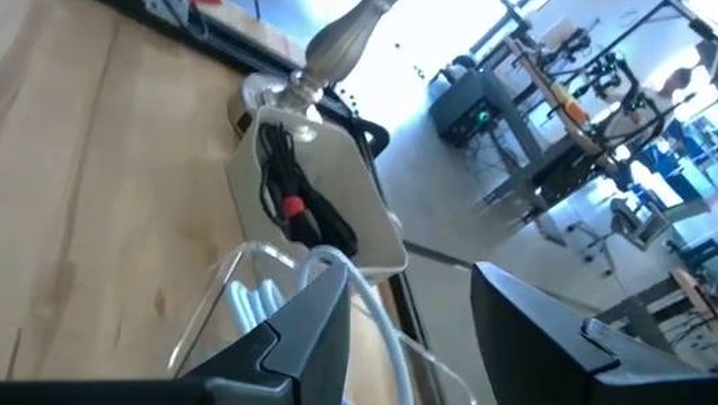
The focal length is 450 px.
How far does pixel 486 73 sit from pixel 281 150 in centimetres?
349.7

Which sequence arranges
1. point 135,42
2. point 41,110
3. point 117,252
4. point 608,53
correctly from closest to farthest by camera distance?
point 117,252 < point 41,110 < point 135,42 < point 608,53

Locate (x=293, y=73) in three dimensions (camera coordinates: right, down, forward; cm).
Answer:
(-7.8, -15.5, 54.9)

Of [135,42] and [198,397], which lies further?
[135,42]

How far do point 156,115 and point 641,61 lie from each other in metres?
4.373

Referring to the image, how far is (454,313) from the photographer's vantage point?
2.290 m

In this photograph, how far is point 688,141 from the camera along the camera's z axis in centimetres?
414.0

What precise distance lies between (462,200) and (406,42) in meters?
2.085

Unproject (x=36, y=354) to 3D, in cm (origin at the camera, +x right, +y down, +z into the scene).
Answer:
(-19.8, 9.4, 28.0)

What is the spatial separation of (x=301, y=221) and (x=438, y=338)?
1787mm

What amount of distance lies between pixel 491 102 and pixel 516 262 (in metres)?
1.306

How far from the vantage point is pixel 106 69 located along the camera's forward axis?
1.529 ft

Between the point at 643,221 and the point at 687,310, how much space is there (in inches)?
61.25

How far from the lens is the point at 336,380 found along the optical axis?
84mm

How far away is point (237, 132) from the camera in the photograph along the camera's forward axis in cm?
54.2

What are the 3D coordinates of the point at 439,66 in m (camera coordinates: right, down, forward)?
(0.825, -1.379, 4.556)

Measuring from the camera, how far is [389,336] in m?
0.227

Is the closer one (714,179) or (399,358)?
(399,358)

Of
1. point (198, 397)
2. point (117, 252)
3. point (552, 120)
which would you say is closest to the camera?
point (198, 397)

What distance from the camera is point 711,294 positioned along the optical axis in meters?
2.546

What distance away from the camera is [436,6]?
4.439 metres

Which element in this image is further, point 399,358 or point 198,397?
point 399,358

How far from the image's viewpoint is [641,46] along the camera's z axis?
3747mm
